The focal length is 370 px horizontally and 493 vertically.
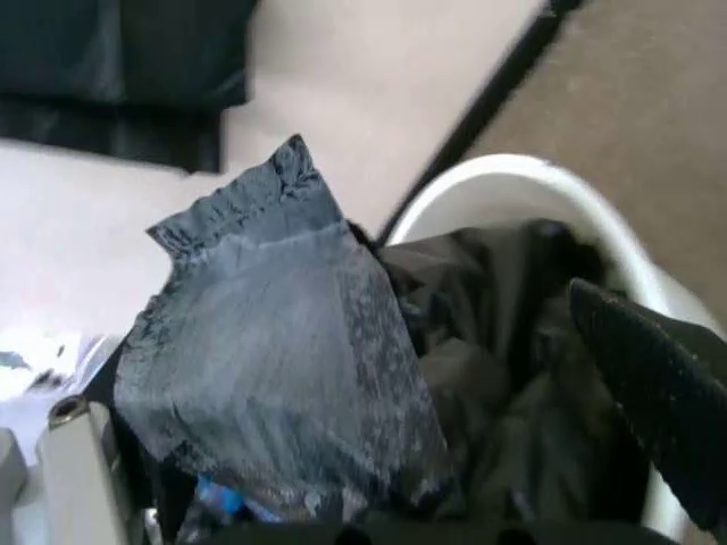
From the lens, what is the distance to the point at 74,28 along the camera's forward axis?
334mm

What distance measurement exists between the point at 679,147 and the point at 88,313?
0.930 meters

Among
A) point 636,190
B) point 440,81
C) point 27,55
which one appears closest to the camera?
point 27,55

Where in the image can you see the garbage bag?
(284, 342)

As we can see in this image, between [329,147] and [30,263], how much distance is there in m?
0.493

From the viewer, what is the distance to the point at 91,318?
2.322 ft

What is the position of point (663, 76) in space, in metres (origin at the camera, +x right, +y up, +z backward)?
(0.344, 0.168, -0.412)

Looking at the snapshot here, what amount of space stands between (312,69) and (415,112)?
0.562ft

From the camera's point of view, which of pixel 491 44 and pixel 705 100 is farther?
pixel 491 44

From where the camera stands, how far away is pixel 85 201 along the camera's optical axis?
0.523 metres

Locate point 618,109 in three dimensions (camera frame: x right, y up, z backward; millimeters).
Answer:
(318, 152, -448)

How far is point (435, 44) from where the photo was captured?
0.497 metres

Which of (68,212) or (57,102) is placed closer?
(57,102)

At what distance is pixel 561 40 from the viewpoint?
513 mm

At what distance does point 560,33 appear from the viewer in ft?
1.681

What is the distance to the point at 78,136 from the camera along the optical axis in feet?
1.328

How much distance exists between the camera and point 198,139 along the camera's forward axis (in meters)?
0.442

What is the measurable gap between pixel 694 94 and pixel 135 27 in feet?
1.876
